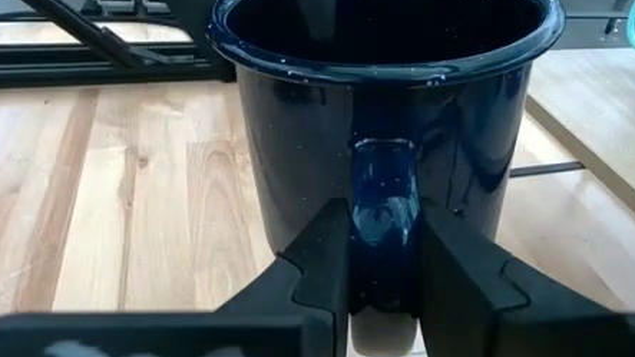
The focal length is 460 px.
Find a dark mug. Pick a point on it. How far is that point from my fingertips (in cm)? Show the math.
Where the fingertips would meet: pixel (377, 215), depth ≈ 10.9 cm
Dark mug: pixel (383, 108), depth ≈ 10.1 cm
Forward = object depth - fingertip depth = 10.1 - 10.9 = -0.8 cm
Right of the fingertips ≈ 0.0 cm
Down from the fingertips ≈ -2.5 cm
Straight-line distance = √(forward² + right² + down²) = √((-0.8)² + 0.0² + (-2.5)²) = 2.6 cm
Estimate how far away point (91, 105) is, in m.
0.510
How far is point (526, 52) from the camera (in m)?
0.106
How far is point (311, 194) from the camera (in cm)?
12.4
